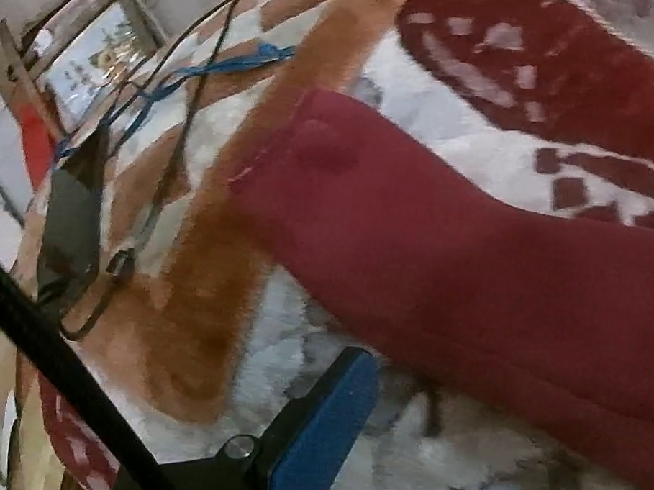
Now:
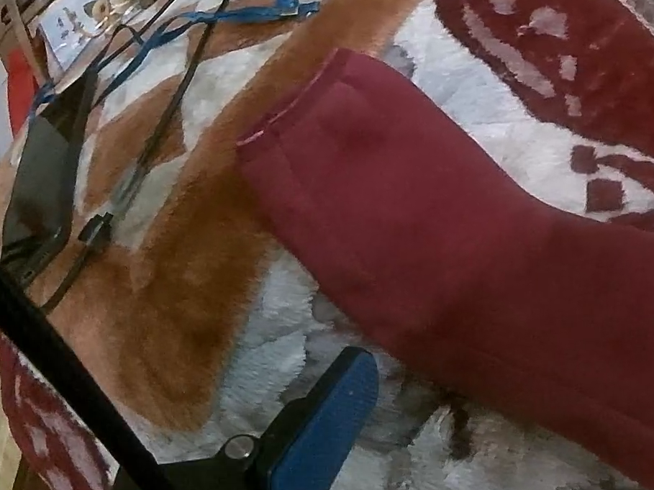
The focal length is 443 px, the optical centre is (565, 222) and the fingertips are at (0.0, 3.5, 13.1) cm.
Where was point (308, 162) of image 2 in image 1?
[293, 190]
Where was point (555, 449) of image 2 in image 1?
[514, 425]
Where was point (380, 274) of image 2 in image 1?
[364, 281]
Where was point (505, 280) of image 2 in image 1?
[477, 280]
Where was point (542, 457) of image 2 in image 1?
[503, 432]
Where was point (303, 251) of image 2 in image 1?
[295, 265]
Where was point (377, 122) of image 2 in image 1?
[349, 150]
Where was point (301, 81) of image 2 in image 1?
[281, 121]
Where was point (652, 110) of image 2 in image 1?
[612, 107]
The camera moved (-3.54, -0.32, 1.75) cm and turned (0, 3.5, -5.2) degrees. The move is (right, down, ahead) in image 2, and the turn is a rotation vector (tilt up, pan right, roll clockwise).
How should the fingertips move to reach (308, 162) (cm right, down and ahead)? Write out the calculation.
In image 1: (293, 190)
Lens distortion: too large to triangulate
Depth ≈ 15.2 cm
Right of the camera ≈ -10.1 cm
Down from the camera ≈ -2.3 cm
From the fingertips = (right, down, depth) - fingertips = (-10.1, -2.3, 15.2) - (0.0, 3.5, 13.1) = (-10.1, -5.8, 2.1) cm
Between the fingers? no
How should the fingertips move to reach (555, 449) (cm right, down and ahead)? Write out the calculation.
In image 1: (514, 425)
Lens distortion: significant, but it mostly cancels in the depth
Corrected for the turn = (514, 425) rotated by (0, -3.5, 5.2) degrees = (468, 420)
Shift in x = 468 - 555 = -87 px
Pixels from centre = 468 - 565 = -97 px
Depth = (focal length * move right - pixels from centre * move ahead) / shift = (443 * (-3.54) - (-97) * 1.75) / (-87) = (-1568.22 - (-169.75)) / (-87) = -1398.47 / (-87) = 16.1 cm
Right of the camera ≈ -0.4 cm
Down from the camera ≈ 9.1 cm
From the fingertips = (right, down, depth) - fingertips = (-0.4, 9.1, 16.1) - (0.0, 3.5, 13.1) = (-0.4, 5.6, 3.0) cm
Between the fingers? no
